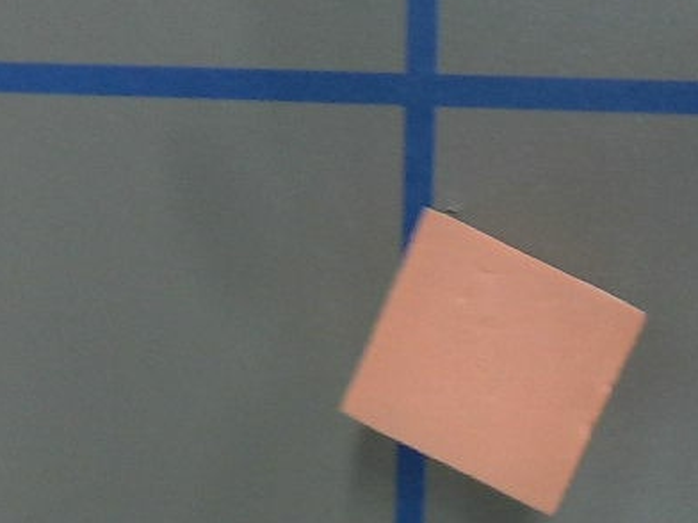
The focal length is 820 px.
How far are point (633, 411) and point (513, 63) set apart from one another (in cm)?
11.8

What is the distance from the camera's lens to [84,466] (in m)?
0.293

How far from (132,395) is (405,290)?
12.6 centimetres

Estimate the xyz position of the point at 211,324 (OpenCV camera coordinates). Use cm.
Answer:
(-4.6, 2.2, 28.2)

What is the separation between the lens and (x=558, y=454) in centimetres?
20.3

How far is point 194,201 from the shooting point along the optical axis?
28.1 centimetres

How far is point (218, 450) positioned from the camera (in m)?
0.284

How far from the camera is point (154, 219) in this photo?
0.933ft

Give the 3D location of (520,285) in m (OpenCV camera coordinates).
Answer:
(0.043, 0.006, 0.202)

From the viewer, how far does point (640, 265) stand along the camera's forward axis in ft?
0.835

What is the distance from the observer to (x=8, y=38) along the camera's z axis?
291 millimetres

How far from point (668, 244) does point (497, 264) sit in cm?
8.1

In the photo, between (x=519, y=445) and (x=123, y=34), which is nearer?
(x=519, y=445)

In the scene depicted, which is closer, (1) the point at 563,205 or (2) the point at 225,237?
(1) the point at 563,205

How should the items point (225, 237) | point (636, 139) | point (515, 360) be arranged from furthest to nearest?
point (225, 237)
point (636, 139)
point (515, 360)

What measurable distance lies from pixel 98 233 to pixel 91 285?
18 mm

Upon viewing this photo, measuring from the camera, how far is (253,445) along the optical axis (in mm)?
281

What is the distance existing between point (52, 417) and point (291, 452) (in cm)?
8.6

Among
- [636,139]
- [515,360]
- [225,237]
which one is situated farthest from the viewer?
[225,237]

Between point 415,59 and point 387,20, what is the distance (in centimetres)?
1.5

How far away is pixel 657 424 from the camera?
25.4 centimetres

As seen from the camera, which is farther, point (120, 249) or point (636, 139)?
point (120, 249)

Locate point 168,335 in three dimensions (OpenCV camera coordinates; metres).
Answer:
(-0.061, 0.025, 0.285)
